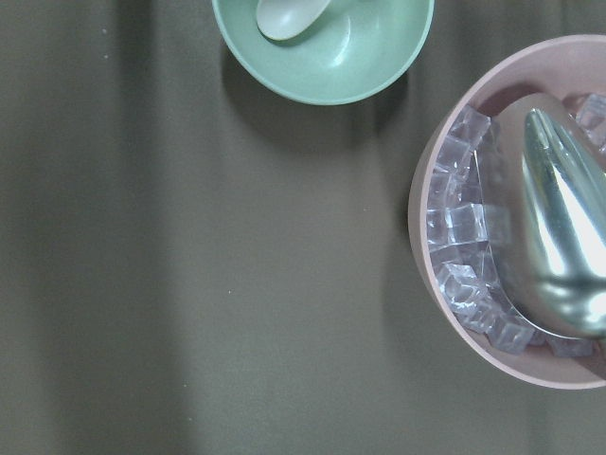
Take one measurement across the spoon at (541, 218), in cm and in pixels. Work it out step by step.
Actual span ≈ 14.1 cm
Endpoints: (541, 94), (541, 328)
Span in pixels = 328 - 94 = 234 px
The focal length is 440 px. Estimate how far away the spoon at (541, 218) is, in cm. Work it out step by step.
Depth = focal length × actual span / span in pixels = 440 × 14.1 / 234 = 26.5 cm
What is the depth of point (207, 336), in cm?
31.7
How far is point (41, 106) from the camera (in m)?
0.29
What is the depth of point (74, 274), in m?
0.30
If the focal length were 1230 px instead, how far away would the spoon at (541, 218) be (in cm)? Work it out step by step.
Depth = focal length × actual span / span in pixels = 1230 × 14.1 / 234 = 74.1 cm
